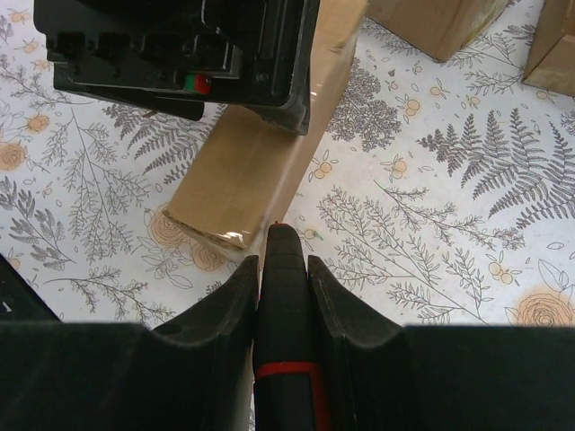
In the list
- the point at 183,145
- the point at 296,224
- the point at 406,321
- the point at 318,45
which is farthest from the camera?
the point at 183,145

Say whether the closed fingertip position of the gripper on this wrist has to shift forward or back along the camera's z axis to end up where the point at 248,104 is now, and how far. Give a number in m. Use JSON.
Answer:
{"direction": "back", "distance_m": 0.030}

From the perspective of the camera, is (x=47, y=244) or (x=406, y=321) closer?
(x=406, y=321)

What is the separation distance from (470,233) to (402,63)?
0.537 feet

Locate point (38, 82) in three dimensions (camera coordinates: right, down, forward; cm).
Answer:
(-24.6, -13.6, 34.4)

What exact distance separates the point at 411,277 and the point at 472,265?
1.84 inches

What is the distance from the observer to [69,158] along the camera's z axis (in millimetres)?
317

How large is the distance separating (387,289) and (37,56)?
15.93 inches

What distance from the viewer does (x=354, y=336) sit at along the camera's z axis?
2.74 inches

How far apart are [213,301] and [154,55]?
82 mm

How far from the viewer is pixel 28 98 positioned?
1.115 ft

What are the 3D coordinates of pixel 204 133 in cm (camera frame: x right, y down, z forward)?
(-7.4, -7.6, 31.3)

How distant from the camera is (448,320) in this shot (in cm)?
25.4

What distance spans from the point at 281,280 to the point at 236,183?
8.7cm

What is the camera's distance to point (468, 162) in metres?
0.286

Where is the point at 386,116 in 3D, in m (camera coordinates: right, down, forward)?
(0.085, -0.089, 0.303)

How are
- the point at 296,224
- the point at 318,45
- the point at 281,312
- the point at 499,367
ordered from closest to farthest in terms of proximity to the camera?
the point at 499,367 < the point at 281,312 < the point at 318,45 < the point at 296,224

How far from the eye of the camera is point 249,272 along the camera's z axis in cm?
12.2

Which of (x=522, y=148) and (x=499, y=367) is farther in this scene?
(x=522, y=148)

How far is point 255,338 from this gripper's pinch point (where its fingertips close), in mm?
53

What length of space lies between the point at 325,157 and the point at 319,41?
0.102 meters

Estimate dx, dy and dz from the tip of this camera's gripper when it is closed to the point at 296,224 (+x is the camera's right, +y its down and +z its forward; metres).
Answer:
(0.008, -0.015, 0.133)

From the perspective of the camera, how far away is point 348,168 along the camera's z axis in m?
0.293

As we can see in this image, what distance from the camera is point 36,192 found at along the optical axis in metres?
0.310

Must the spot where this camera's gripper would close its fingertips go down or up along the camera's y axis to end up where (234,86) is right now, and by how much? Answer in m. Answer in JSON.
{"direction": "up", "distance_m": 0.064}

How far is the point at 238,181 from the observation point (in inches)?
7.59

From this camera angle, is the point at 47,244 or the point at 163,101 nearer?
the point at 163,101
